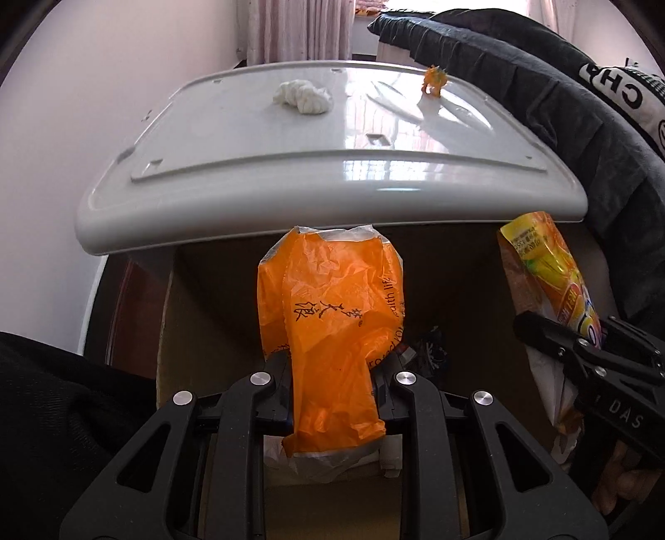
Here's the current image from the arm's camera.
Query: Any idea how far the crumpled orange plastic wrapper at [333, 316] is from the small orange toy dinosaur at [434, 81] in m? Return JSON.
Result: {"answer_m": 0.411}
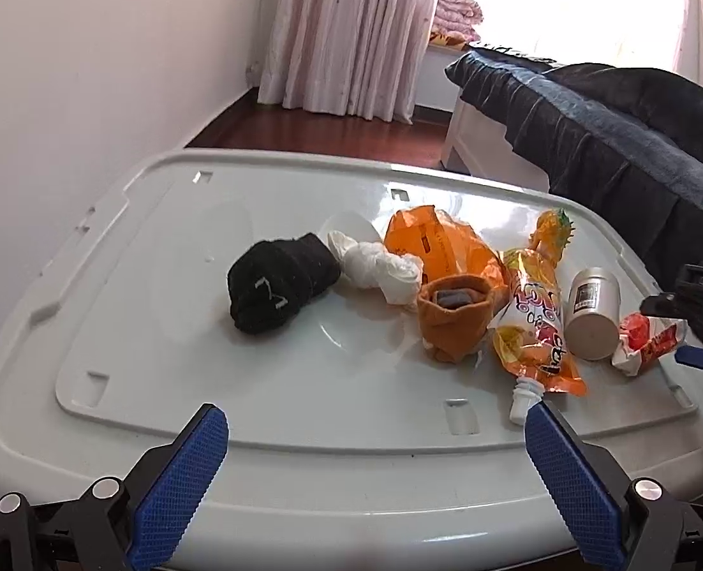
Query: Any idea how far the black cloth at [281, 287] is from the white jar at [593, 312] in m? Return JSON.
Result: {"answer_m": 0.225}
